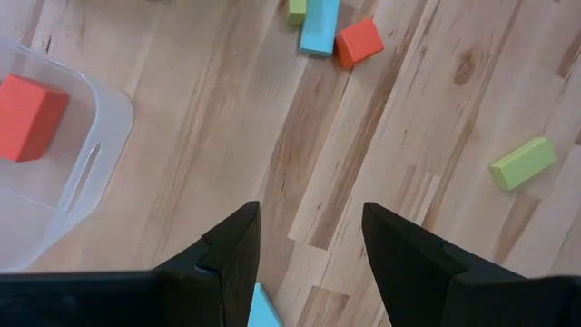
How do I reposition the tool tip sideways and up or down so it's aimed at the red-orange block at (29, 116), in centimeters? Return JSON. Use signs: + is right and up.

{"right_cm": -21.0, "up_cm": 1.5}

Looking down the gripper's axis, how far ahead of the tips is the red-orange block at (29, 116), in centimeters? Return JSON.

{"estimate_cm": 12.3}

